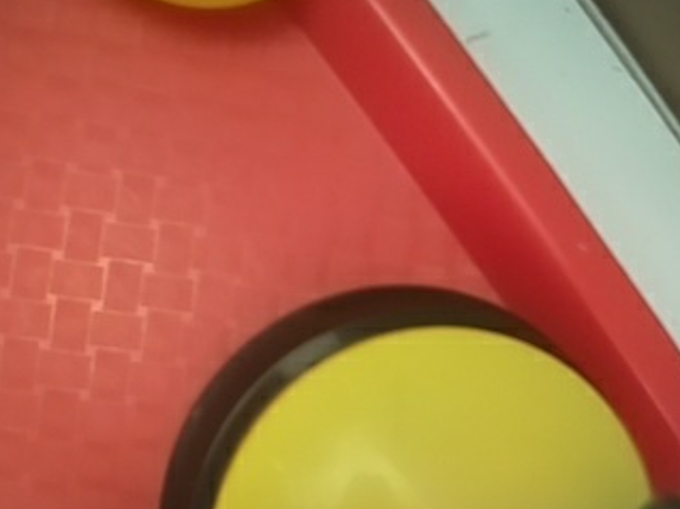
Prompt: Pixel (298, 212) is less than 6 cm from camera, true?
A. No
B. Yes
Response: A

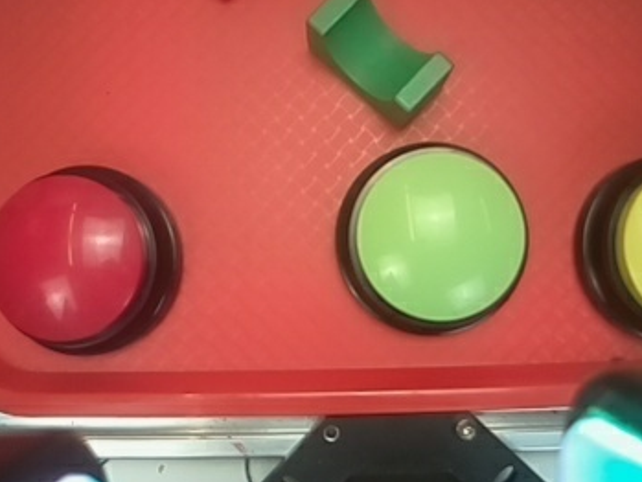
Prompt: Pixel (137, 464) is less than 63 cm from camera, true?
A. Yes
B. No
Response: A

